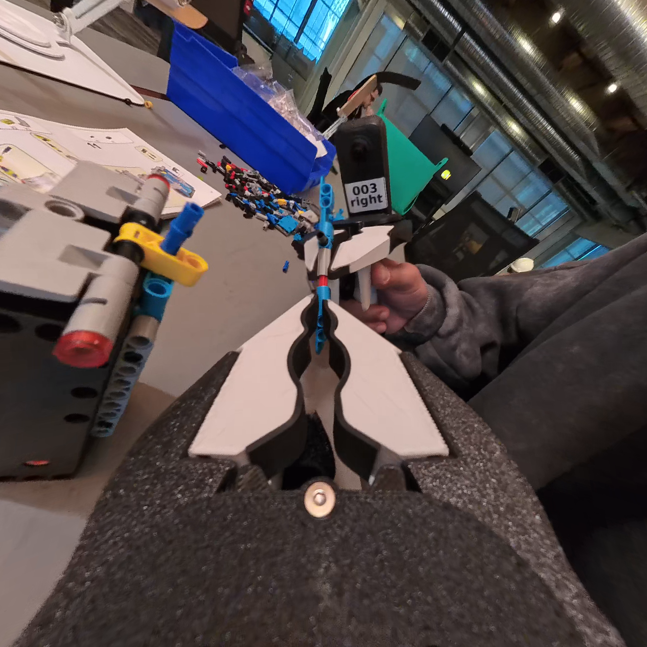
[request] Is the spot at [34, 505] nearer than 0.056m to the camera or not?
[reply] No
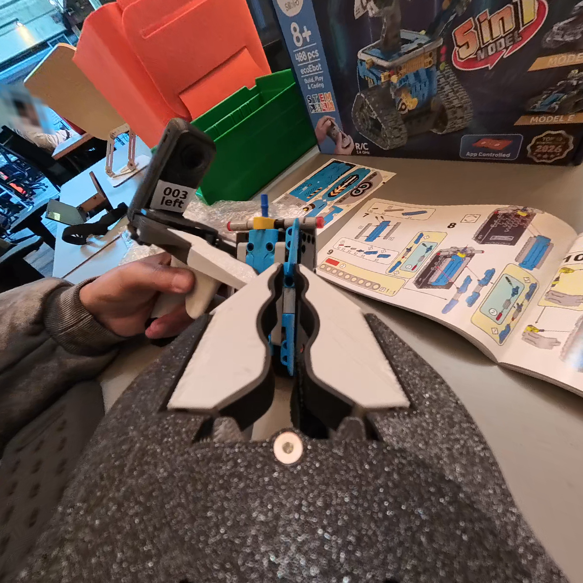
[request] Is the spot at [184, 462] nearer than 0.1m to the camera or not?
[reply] Yes
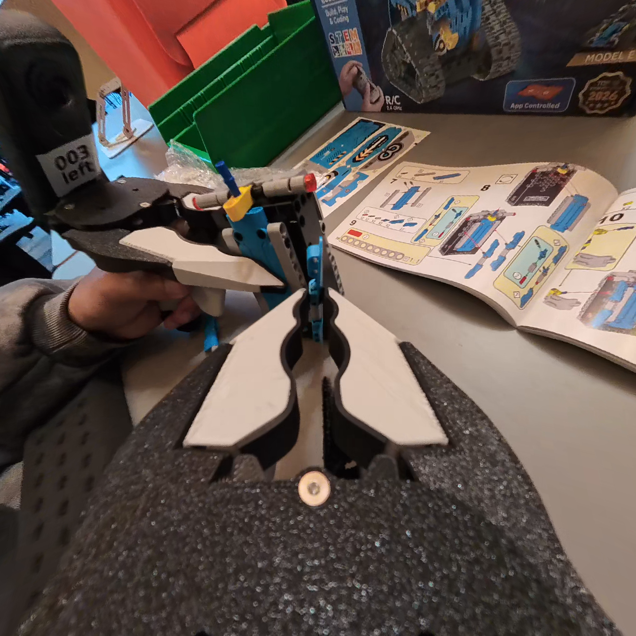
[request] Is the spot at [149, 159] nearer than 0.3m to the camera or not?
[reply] No
